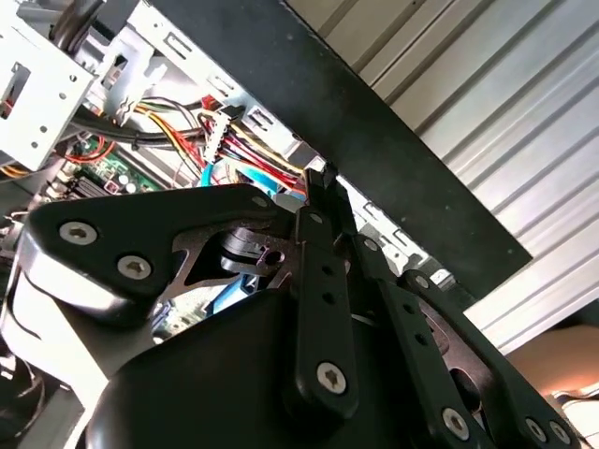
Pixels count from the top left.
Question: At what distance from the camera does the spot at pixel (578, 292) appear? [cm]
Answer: Approximately 41.3 centimeters

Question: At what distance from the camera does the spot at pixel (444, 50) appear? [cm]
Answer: Approximately 30.4 centimeters

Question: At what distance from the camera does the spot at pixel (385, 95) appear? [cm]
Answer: Approximately 32.0 centimeters

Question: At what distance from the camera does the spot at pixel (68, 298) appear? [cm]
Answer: Approximately 6.7 centimeters

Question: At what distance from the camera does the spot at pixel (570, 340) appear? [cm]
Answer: Approximately 51.9 centimeters

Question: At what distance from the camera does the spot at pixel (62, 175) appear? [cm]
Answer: Approximately 31.5 centimeters

